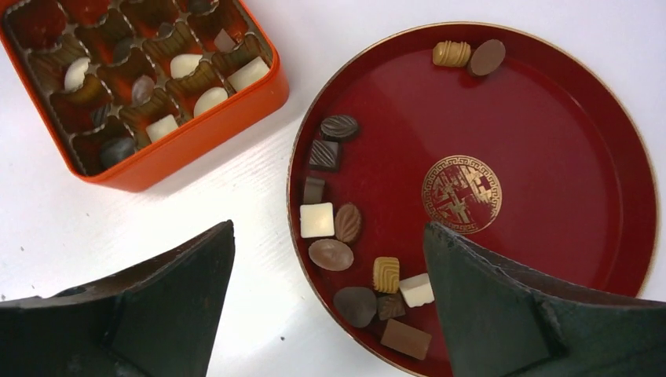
(1) Should a rope on the orange box at (59, 31) be pulled rightwards to centre it in the frame?
Solution: yes
(2) Suppose a camera move to centre the orange box at (59, 31) is too small. Which side of centre will the orange box at (59, 31) still be on, right or left?
Solution: left
